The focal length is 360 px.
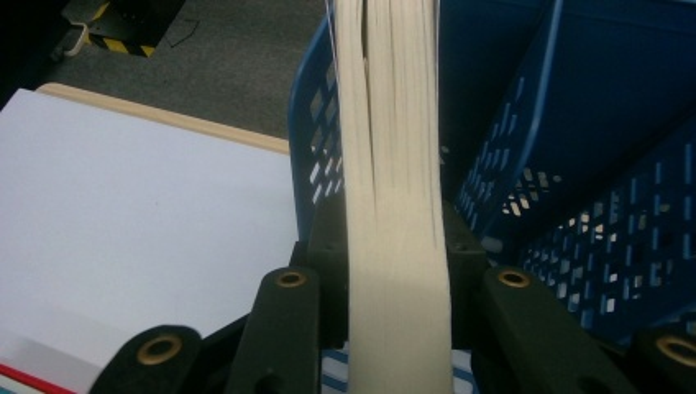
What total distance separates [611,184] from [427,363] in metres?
0.212

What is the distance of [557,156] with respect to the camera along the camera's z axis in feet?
0.766

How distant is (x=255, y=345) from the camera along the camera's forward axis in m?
0.055

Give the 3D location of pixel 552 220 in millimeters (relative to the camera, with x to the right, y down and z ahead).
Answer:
(169, 18, 291)

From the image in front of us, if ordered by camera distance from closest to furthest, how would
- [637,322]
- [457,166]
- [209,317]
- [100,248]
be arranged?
[637,322], [457,166], [209,317], [100,248]

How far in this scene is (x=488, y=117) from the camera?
0.218 m

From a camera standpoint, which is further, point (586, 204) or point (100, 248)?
point (100, 248)

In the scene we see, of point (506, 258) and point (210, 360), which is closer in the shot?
point (210, 360)

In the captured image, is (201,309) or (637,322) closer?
(637,322)

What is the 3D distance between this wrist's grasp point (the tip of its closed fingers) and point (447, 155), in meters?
0.179

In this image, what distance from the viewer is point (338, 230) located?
0.088m

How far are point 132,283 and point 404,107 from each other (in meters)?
0.404

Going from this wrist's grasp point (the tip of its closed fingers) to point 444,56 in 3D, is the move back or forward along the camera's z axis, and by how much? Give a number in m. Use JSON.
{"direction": "forward", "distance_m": 0.082}

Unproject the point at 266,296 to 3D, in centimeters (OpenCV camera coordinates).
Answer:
(-1.5, 1.9, 6.8)

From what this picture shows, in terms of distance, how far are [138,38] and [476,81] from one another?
5.088ft

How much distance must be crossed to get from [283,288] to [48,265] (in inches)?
18.10

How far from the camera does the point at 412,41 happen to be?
3.16 inches

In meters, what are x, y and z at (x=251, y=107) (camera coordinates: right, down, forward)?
(-0.327, -0.315, 1.230)

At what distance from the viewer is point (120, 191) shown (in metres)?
0.423

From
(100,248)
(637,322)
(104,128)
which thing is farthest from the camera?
(104,128)

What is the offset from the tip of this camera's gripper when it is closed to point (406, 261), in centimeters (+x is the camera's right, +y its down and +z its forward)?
(0.4, 0.5, -3.7)

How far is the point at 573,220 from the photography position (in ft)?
0.832

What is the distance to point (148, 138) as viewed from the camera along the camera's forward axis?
448 mm

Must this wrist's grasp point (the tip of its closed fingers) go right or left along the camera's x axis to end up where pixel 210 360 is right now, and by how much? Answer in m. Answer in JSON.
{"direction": "left", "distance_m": 0.033}

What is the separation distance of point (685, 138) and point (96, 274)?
49.9cm

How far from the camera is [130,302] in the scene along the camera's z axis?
37.4cm

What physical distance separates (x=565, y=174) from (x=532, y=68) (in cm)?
13.8
